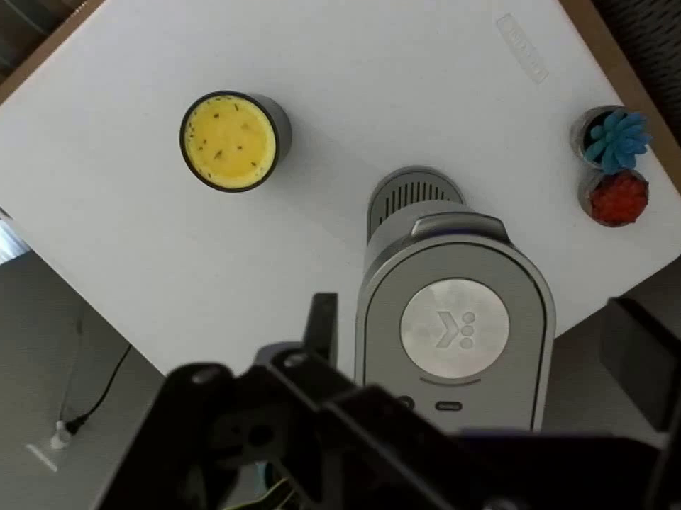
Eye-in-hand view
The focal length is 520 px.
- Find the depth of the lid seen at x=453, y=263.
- 29 cm
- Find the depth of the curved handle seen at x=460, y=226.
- 31 cm
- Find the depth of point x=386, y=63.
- 54 cm
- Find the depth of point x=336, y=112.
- 56 cm
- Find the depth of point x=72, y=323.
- 109 cm
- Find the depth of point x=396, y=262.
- 30 cm
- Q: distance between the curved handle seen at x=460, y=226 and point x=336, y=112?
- 29 cm
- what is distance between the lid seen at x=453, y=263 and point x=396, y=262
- 3 cm
